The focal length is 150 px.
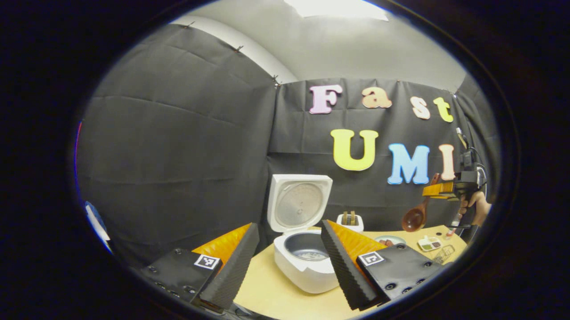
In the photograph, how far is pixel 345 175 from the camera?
1.001 m

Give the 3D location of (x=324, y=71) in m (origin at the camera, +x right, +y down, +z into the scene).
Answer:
(0.839, -2.165, 2.368)

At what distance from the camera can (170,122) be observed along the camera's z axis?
458mm

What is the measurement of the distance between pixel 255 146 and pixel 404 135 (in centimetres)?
119.2

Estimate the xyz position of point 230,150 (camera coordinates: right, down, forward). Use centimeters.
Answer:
(-33.2, -7.1, 81.1)

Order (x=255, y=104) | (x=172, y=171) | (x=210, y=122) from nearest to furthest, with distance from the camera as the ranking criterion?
(x=172, y=171), (x=210, y=122), (x=255, y=104)

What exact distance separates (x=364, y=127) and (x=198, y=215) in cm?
128.8

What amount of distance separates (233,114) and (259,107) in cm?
30.0

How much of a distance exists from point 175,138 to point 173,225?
18.24 inches

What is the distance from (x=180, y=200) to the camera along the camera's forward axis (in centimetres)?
51.2

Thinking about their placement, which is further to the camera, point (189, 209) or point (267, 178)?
point (267, 178)

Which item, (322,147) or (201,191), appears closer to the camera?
(201,191)

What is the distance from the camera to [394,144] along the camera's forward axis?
2.808 ft

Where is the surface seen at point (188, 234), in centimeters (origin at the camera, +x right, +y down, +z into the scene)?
(-49.5, 42.9, 51.1)

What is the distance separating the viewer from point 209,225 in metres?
0.643

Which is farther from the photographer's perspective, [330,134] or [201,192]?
[330,134]

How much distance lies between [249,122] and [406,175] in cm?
128.0

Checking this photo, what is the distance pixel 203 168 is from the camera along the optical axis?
0.645 m

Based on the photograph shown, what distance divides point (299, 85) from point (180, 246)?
1.577 metres

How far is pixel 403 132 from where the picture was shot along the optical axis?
832 millimetres

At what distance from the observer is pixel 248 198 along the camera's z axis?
954 mm

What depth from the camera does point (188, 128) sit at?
550mm

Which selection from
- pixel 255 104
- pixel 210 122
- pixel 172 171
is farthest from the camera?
pixel 255 104
